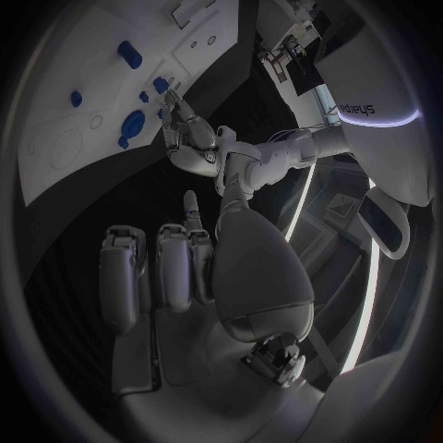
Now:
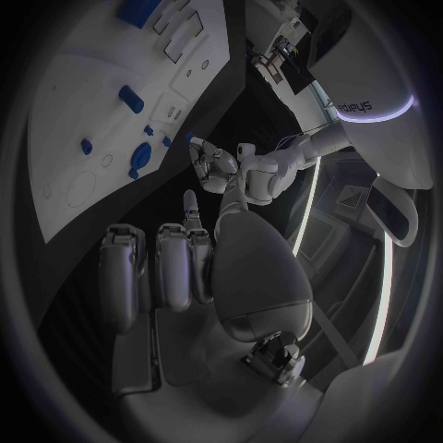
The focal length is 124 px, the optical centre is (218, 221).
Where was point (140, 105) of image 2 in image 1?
[138, 60]
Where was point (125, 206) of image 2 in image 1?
[113, 178]
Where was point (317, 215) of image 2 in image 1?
[306, 218]
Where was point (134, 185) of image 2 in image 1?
[123, 157]
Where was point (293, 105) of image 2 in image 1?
[295, 106]
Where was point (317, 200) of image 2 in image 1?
[308, 204]
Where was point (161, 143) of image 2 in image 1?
[155, 115]
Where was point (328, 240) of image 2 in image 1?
[314, 243]
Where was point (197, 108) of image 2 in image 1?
[198, 86]
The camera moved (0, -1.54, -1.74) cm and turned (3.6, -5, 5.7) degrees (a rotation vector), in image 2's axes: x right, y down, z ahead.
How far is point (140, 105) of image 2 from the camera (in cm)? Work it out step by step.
Same point in image 1: (138, 60)
Lens distortion: too large to triangulate
Depth by eye ~ 10.6 cm
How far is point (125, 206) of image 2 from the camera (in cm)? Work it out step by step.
Same point in image 1: (113, 178)
Lens distortion: too large to triangulate
Depth by eye ~ 35.2 cm
